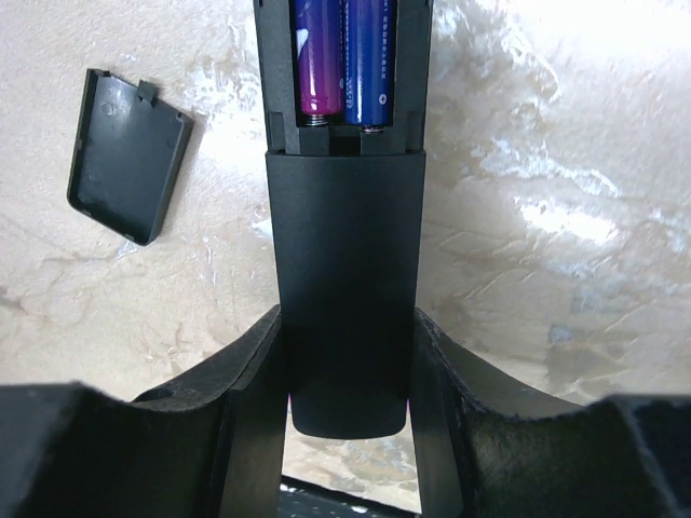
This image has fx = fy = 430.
what depth is point column 117, row 105 at
Answer in a sentence.
The camera is separated from point column 117, row 105 by 0.153m.
How far away from the viewer does point column 490, row 337 sit? Answer in a sentence.
Relative to the camera, point column 490, row 337 sits at a depth of 0.166m.
In this picture, how far from the camera is point column 620, row 107? Answer in a sentence.
Point column 620, row 107 sits 0.125m from the camera.
How far away from the viewer does point column 158, row 250 sit? Answer in a sentence.
The estimated depth of point column 158, row 250 from the camera is 0.180m.
How far is point column 201, row 45 from where the picture was taken? Answer in a sentence.
Looking through the camera, point column 201, row 45 is about 0.141m away.
Find which of point column 321, row 113 and point column 429, row 294 lies farther from the camera. Answer in a sentence.
Of point column 321, row 113 and point column 429, row 294, the one sitting further away is point column 429, row 294.
In three-dimensional space, how far apart are point column 490, row 337 and point column 117, row 105? Answer in a sentence.
The segment joining point column 490, row 337 and point column 117, row 105 has a length of 0.165m.
